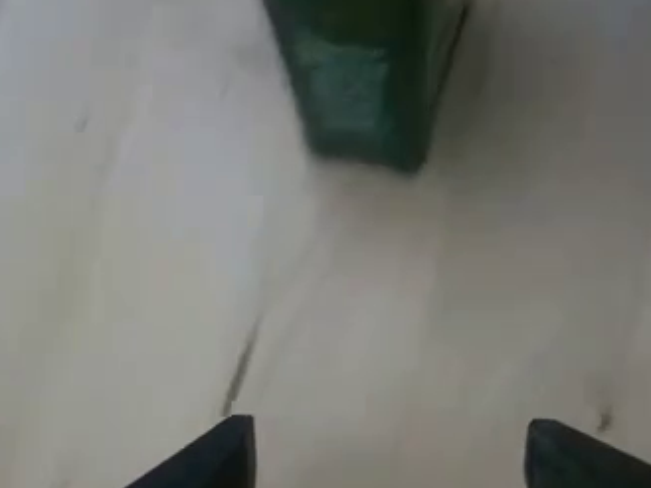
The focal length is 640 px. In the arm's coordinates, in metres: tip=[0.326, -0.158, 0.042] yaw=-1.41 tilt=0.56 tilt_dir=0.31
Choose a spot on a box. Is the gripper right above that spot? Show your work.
Box: pixel (359, 72)
Going straight down, the gripper lands at: (376, 454)
Gap right in the image ≈ -0.002 m
Gap up in the image ≈ 0.072 m
Image right, in the arm's axes = (cos(yaw), sin(yaw)) = (cos(-1.41), sin(-1.41)) = (0.160, -0.987)
Image up, in the arm's axes = (-sin(yaw), cos(yaw)) = (0.987, 0.160)
Move = gap right × image right + gap up × image up = -0.002 × (0.160, -0.987) + 0.072 × (0.987, 0.160) = (0.071, 0.013) m
New position = tip + move = (0.326, -0.158) + (0.071, 0.013) = (0.397, -0.145) m
Distance to move = √(0.071² + 0.013²) = 0.072 m
Lined up (within 0.02 m)? 0.072 ≥ 0.02, so no
